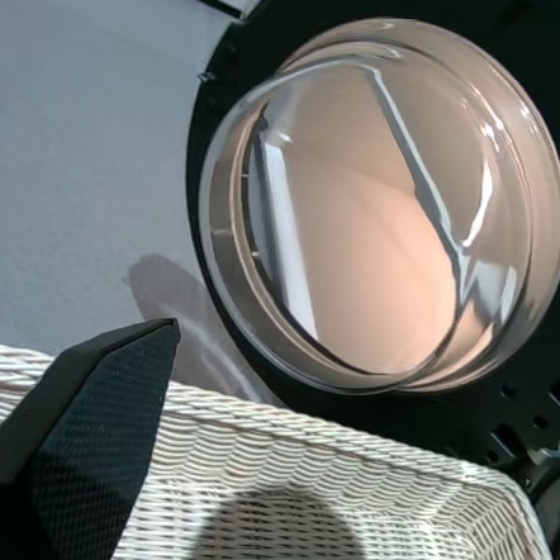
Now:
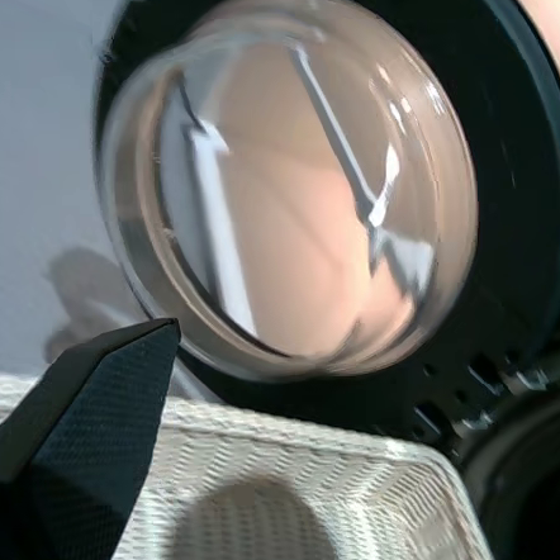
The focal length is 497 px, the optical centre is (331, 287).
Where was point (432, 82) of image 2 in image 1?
[524, 100]
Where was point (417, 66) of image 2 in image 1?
[509, 85]
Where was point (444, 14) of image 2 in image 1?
[544, 35]
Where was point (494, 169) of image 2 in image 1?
out of view
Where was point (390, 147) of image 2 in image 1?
[486, 167]
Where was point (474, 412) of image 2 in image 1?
[552, 440]
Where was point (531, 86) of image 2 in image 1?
out of view
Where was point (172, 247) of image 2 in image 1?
[255, 261]
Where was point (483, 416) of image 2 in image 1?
out of view
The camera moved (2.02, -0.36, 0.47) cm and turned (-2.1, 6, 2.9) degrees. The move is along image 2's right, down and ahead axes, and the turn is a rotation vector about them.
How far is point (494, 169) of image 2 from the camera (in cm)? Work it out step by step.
In image 1: out of view, so can't triangulate
Depth by eye ≈ 30.1 cm
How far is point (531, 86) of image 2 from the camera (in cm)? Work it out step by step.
In image 1: out of view, so can't triangulate
Depth by eye ≈ 27.5 cm
